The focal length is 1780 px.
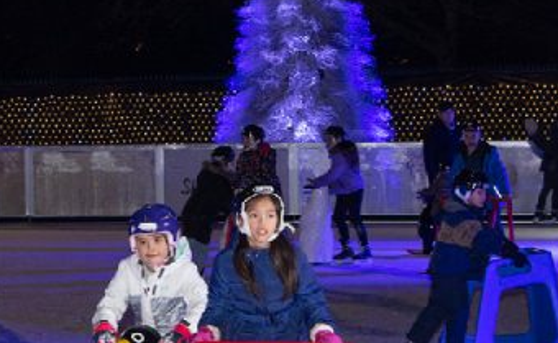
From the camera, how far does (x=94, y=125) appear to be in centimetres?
3132

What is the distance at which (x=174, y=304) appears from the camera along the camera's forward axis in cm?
683

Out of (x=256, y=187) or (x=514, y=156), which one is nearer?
(x=256, y=187)

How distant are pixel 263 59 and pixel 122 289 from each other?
21658mm

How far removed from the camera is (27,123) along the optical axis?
31.6m

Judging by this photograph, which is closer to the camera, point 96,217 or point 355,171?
point 355,171

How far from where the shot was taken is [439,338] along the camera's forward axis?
11966 millimetres

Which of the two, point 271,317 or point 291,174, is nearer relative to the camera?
point 271,317

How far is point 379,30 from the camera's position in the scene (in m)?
38.7

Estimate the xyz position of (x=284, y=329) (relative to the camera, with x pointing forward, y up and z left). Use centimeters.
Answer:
(664, -59, -2)

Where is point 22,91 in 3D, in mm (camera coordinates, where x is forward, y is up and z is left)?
(31540, 1428, 4561)

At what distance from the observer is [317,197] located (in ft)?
60.3

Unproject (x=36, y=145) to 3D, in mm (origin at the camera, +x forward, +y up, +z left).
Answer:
(30695, 454, 4184)

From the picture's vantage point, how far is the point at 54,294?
51.8 ft

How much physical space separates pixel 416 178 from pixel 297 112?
90.2 inches

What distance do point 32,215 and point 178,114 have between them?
3824mm

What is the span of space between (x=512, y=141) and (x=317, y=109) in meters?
3.12

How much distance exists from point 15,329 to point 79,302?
1932mm

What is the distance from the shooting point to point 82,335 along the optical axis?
12.6 m

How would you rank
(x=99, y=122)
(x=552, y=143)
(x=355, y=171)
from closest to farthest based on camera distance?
(x=355, y=171) < (x=552, y=143) < (x=99, y=122)

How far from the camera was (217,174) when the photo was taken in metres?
13.8

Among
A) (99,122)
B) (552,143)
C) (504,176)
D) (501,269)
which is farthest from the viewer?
(99,122)

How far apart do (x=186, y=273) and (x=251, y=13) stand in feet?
71.3
